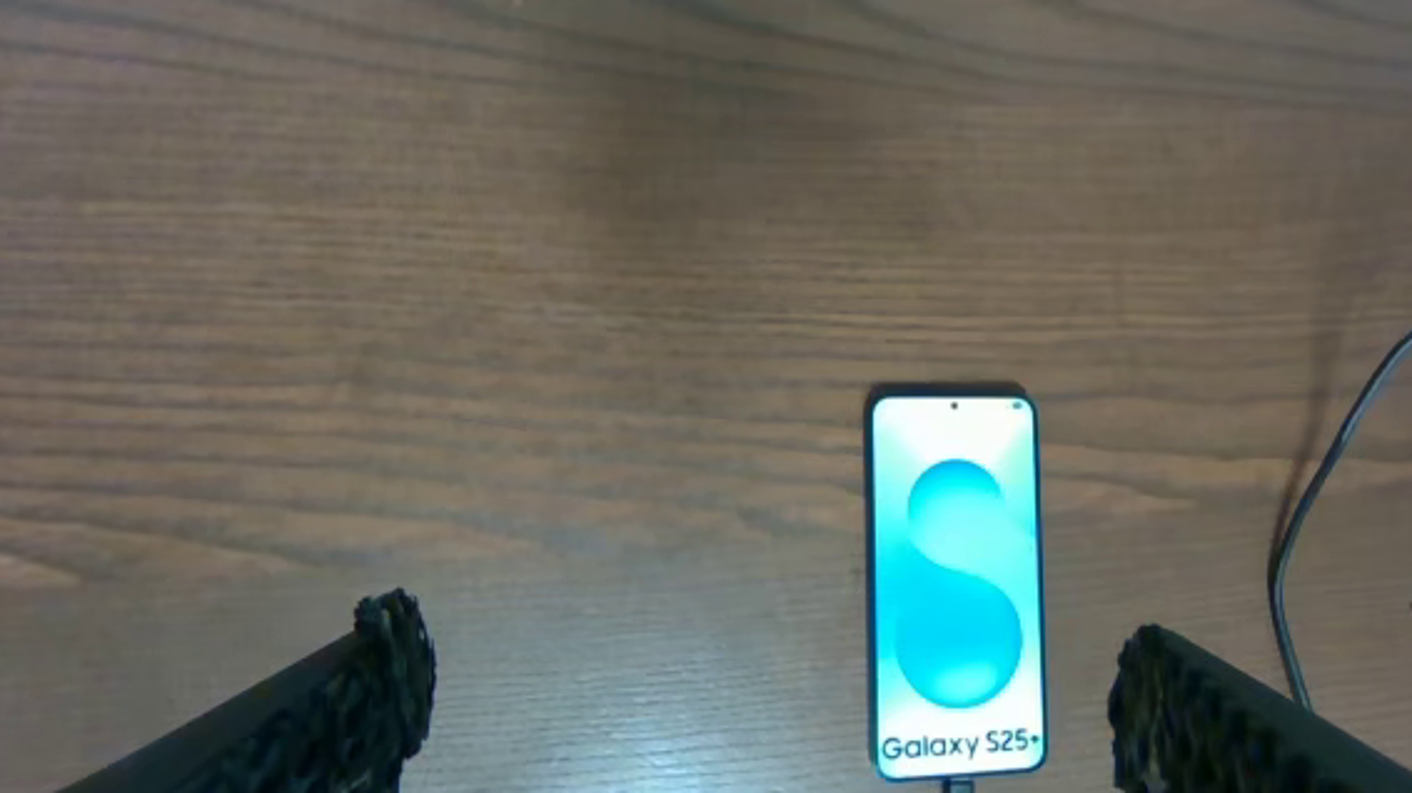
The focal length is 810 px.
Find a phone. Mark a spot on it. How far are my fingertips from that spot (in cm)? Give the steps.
Where the fingertips would meet: pixel (763, 677), depth ≈ 9.5 cm
Phone: pixel (951, 435), depth ≈ 34.2 cm
Forward = object depth - fingertip depth = 34.2 - 9.5 = 24.7 cm
Right of the fingertips ≈ 7.7 cm
Down from the fingertips ≈ -1.5 cm
Total distance = sqrt(forward^2 + right^2 + down^2) = sqrt(24.7^2 + 7.7^2 + (-1.5)^2) = 25.9 cm
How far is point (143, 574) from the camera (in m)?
0.292
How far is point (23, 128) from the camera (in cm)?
30.0
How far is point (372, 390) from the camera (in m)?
0.312
